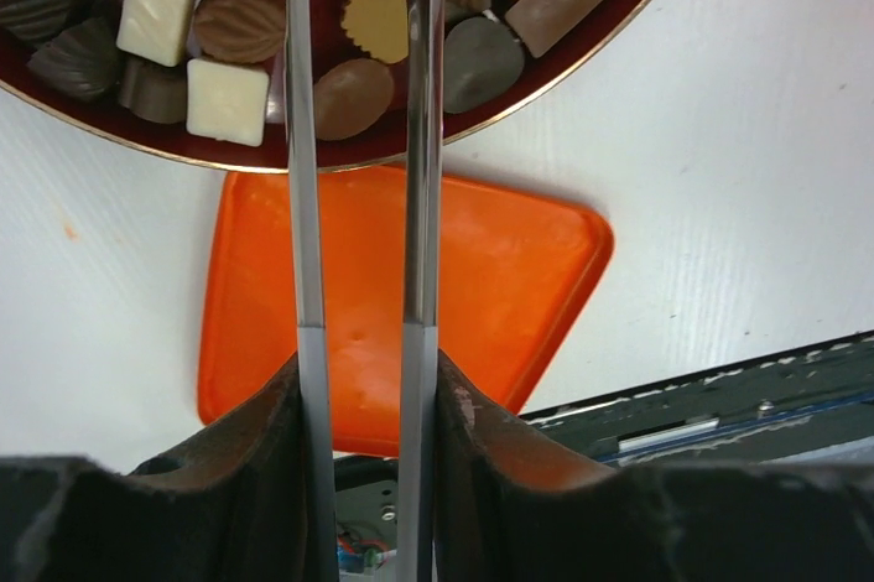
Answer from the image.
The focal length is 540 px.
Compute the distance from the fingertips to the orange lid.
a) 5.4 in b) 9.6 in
a)
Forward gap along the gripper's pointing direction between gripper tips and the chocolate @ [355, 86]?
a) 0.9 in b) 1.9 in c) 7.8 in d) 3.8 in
d)
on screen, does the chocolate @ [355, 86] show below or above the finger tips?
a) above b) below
a)
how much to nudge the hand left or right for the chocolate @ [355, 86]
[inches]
left by 0.2 in
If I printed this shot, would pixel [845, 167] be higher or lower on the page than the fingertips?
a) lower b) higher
b)
